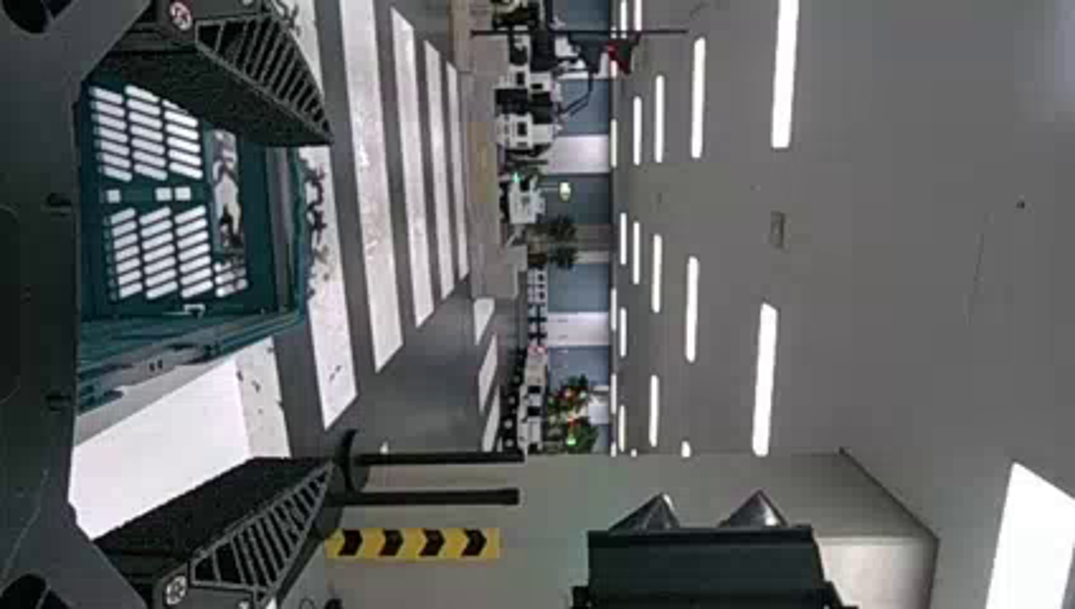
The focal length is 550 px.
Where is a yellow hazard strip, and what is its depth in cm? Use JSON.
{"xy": [414, 541], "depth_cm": 244.0}
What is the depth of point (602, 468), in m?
3.029
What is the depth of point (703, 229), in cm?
595.3
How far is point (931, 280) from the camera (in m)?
2.342
